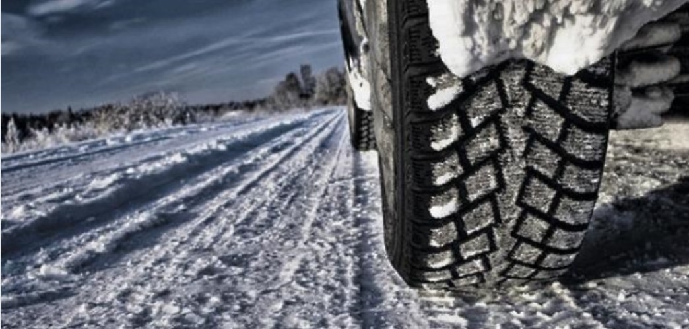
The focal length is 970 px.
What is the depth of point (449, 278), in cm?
102.3
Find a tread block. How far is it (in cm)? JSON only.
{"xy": [436, 134], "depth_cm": 93.2}
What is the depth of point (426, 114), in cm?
92.8
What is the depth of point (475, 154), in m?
0.934
